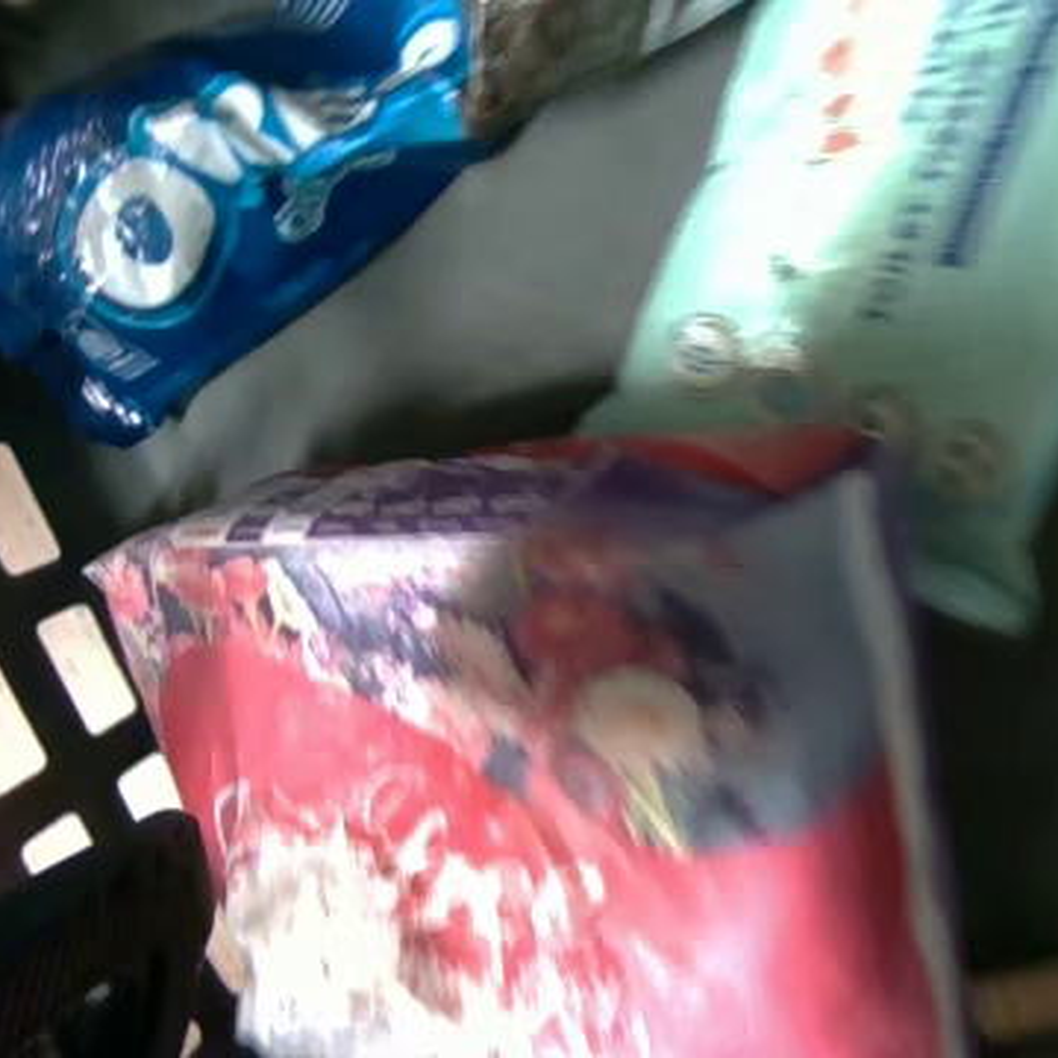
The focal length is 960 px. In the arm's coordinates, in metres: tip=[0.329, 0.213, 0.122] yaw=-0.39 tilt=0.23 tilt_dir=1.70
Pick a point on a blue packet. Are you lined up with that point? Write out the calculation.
Blue packet: pixel (130, 230)
Where the gripper would land: (663, 794)
Gap right in the image ≈ -0.098 m
Gap up in the image ≈ 0.064 m
Image right, in the arm's axes = (cos(yaw), sin(yaw)) = (cos(-0.39), sin(-0.39)) = (0.925, -0.380)
Image up, in the arm's axes = (-sin(yaw), cos(yaw)) = (0.380, 0.925)
Move = gap right × image right + gap up × image up = -0.098 × (0.925, -0.380) + 0.064 × (0.380, 0.925) = (-0.066, 0.096) m
Target = tip + move = (0.329, 0.213) + (-0.066, 0.096) = (0.263, 0.309) m
Length of the move = √((-0.066)² + 0.096²) = 0.116 m
Lined up (within 0.02 m)? 0.116 ≥ 0.02, so no
